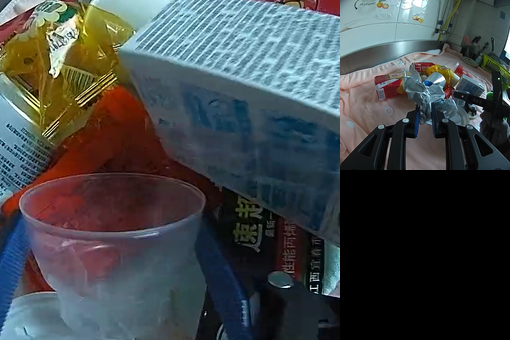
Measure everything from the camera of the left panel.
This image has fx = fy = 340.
How far away from the viewer does the crinkled yellow foil wrapper @ (61, 66) sit?
In camera coordinates, the crinkled yellow foil wrapper @ (61, 66) has a depth of 143 millimetres.

Please identify which of pixel (275, 185) and pixel (99, 123) is nearest the camera.
Out of pixel (275, 185) and pixel (99, 123), closest to the camera is pixel (275, 185).

distance from camera to pixel (30, 157)?
Pixel (30, 157) is at a depth of 153 millimetres.

Camera-wise, pixel (300, 166) or pixel (138, 159), which is closer?
Of pixel (300, 166) and pixel (138, 159), nearest the camera position is pixel (300, 166).

At what distance from the camera does pixel (309, 148) appear?
In camera coordinates, pixel (309, 148) has a depth of 83 millimetres.

distance the crinkled yellow foil wrapper @ (61, 66) and pixel (99, 123)
The vector from the crinkled yellow foil wrapper @ (61, 66) to pixel (99, 123) has a length of 33 millimetres.

Pixel (168, 150) is less than 70 millimetres from camera, true? Write 1 for yes and 0 for no.
0

In the actual world, pixel (300, 166) is how far from pixel (309, 148)?
The straight-line distance between pixel (300, 166) and pixel (309, 148) is 10 millimetres.

